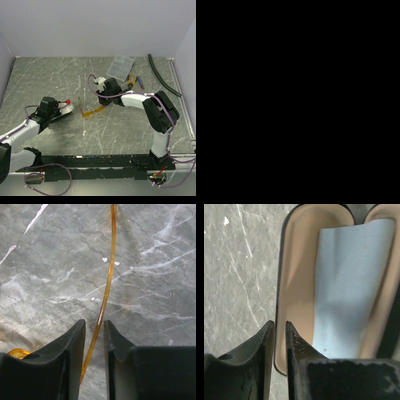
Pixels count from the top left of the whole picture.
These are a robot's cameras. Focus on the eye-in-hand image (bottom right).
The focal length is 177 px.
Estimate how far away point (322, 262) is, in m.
0.144
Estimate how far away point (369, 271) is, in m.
0.125
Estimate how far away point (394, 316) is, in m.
0.138
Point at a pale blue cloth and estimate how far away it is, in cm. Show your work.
Pixel: (353, 286)
Endpoints: (315, 282), (378, 290)
Span in the image = sqrt((378 - 315)^2 + (290 - 282)^2) = 64 px
Real span ≈ 5.0 cm
Distance from the camera = focal length * real span / span in the image = 177 * 5.0 / 64 = 13.8 cm
